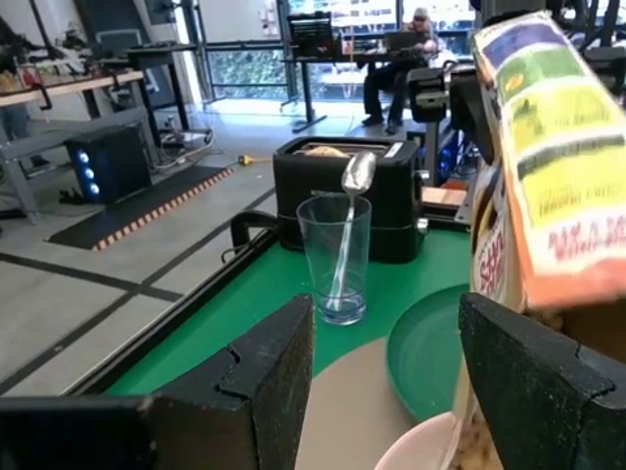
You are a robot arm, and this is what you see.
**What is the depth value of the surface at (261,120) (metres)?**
5.134 metres.

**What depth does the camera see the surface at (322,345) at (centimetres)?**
50.0 centimetres.

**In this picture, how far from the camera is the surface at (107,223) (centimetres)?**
302.9 centimetres.

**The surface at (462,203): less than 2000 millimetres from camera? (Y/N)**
Y.

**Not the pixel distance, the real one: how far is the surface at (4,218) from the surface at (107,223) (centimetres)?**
86.2 centimetres.

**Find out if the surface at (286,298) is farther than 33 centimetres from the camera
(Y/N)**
Y.

